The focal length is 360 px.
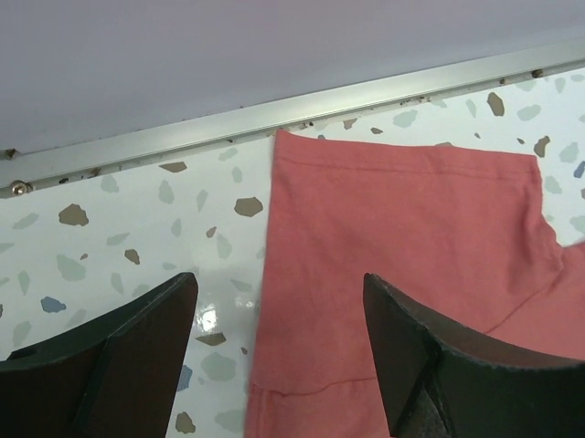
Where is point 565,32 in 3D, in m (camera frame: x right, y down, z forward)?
(0.220, -0.157, 0.291)

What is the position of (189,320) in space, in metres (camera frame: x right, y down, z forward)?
(-0.043, 0.039, 0.139)

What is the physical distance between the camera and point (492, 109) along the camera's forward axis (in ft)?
0.903

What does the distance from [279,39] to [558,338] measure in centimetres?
27.0

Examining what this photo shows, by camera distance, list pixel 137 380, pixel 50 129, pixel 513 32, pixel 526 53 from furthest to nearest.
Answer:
pixel 526 53 → pixel 513 32 → pixel 50 129 → pixel 137 380

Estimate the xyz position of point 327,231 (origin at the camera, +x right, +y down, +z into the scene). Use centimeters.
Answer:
(2.0, 0.6, 24.5)

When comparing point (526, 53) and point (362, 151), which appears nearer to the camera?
point (362, 151)

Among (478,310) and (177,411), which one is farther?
(478,310)

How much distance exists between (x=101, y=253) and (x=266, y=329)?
120 mm

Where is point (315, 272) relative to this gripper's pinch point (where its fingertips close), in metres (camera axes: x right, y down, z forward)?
(0.020, 0.009, 0.090)

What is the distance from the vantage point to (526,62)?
11.56 inches

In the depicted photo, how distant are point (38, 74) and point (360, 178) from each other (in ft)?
0.657

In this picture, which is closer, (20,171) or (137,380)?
(137,380)

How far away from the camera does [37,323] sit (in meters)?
0.221

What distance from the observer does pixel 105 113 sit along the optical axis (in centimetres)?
23.8

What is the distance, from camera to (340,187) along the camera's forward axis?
25.1 cm

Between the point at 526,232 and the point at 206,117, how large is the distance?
0.251 metres

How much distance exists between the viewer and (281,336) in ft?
0.751

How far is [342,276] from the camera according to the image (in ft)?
0.785

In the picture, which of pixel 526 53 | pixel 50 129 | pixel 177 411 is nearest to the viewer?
pixel 177 411

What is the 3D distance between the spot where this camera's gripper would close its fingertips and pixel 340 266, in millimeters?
99

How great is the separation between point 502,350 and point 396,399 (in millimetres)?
43

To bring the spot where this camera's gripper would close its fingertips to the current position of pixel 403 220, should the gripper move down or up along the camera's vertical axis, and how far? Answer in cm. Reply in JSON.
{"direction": "up", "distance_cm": 2.6}

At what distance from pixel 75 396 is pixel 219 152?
203 mm

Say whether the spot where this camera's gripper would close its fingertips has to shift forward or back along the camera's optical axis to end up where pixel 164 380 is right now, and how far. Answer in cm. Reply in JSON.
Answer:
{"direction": "back", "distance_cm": 3.5}

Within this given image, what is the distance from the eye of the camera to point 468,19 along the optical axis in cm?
24.0

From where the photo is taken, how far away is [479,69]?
287mm
